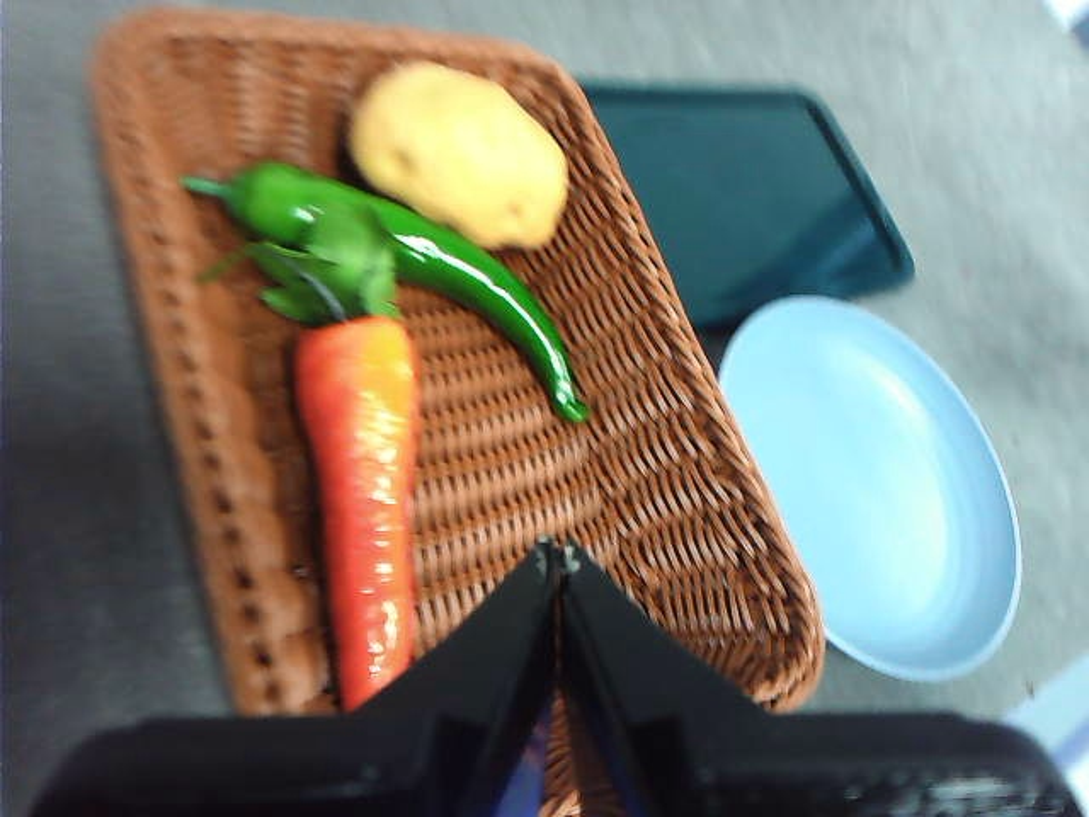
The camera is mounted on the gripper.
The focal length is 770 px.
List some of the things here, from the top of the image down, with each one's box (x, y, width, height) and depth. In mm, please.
- brown wicker basket: [94, 9, 730, 704]; 315 mm
- yellow toy potato: [349, 61, 219, 188]; 294 mm
- dark green tray: [585, 83, 329, 249]; 476 mm
- green chili pepper: [182, 162, 407, 260]; 285 mm
- light blue plate: [720, 298, 301, 383]; 424 mm
- orange toy carrot: [296, 317, 123, 393]; 254 mm

